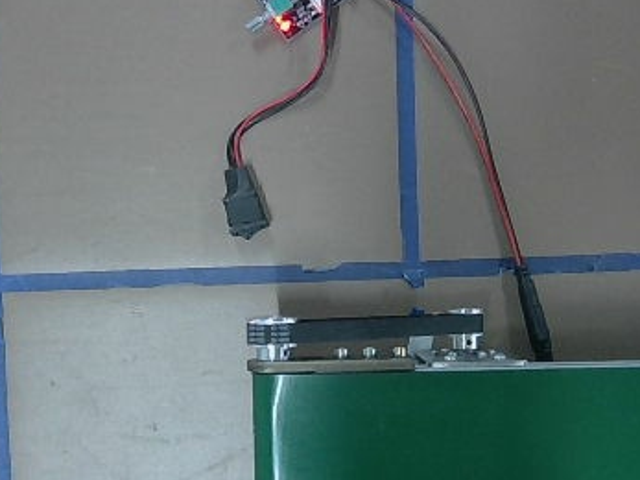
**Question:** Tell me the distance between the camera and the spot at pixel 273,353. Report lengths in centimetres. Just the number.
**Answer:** 41.6

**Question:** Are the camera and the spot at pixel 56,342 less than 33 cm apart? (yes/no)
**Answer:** no

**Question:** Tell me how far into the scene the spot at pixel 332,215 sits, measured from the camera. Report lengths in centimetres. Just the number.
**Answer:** 48.6

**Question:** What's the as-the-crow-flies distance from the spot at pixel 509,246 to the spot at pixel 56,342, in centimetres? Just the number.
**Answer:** 26.4

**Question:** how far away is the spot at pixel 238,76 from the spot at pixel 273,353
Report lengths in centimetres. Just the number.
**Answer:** 16.4

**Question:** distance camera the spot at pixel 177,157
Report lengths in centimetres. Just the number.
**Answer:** 48.6

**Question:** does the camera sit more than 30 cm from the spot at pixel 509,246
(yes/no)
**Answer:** yes

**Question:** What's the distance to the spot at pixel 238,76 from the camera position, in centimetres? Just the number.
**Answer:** 48.7

